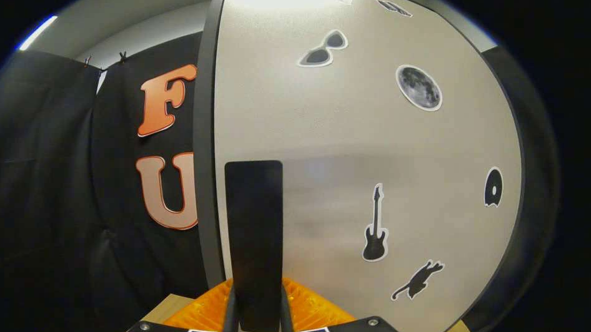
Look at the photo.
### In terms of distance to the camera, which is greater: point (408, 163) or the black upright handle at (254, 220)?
point (408, 163)

